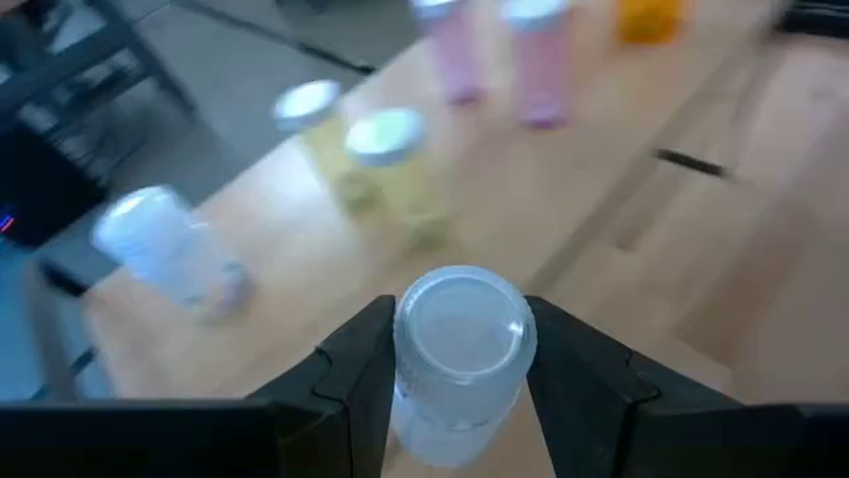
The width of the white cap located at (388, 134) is 2.9 centimeters.
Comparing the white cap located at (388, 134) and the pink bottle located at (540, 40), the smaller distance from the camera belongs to the white cap.
